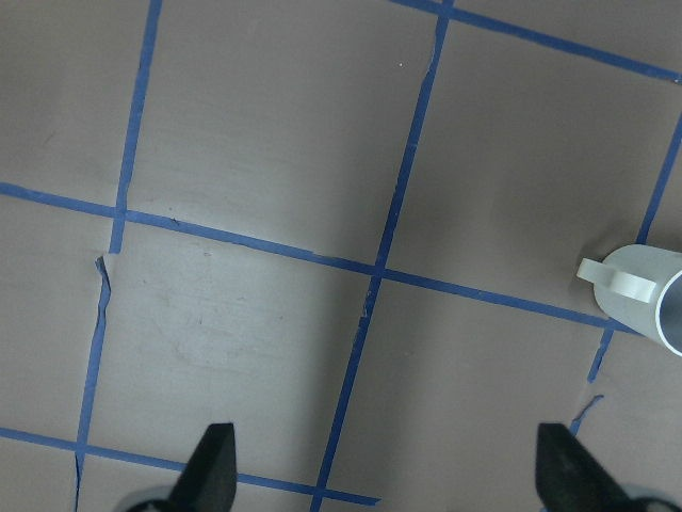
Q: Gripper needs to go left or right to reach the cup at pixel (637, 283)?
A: right
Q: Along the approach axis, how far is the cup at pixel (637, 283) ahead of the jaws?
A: 9.5 inches
